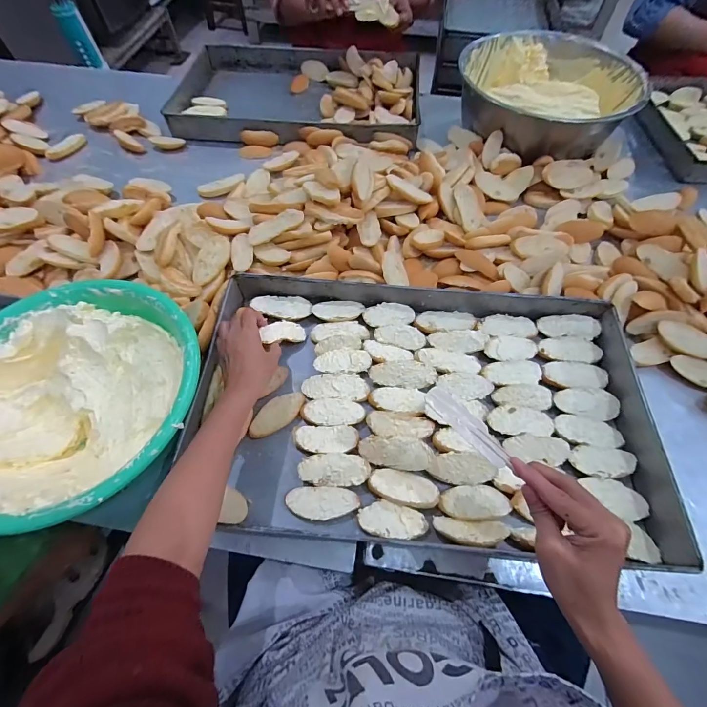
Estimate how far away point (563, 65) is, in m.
0.740
